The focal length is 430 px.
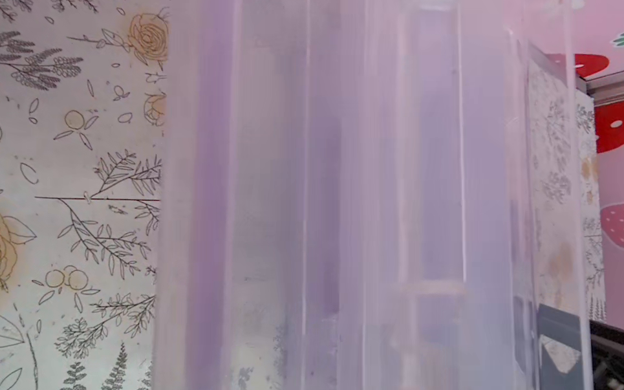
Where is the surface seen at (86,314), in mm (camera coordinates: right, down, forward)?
(-117, 57, 221)

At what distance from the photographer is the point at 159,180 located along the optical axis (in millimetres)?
249

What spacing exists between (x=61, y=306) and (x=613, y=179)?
773mm

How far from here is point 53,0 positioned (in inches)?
8.74

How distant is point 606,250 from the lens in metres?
0.697

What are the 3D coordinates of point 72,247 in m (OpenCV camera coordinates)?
(-0.123, 0.025, 0.219)

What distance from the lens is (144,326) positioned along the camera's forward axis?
237mm

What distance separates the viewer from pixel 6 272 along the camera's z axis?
0.201m

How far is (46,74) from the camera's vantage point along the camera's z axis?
8.56 inches

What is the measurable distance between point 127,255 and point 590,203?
0.636 meters

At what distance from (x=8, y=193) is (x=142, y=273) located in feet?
0.246

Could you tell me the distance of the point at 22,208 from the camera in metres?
0.207

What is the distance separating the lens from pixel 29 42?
0.702 ft

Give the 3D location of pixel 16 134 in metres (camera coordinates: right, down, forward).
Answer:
(-0.145, -0.028, 0.208)

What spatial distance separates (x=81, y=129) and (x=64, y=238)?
5.4 cm

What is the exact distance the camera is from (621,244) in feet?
2.231
